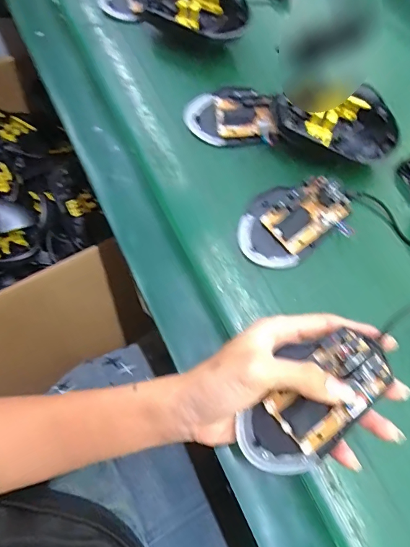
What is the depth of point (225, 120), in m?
0.409
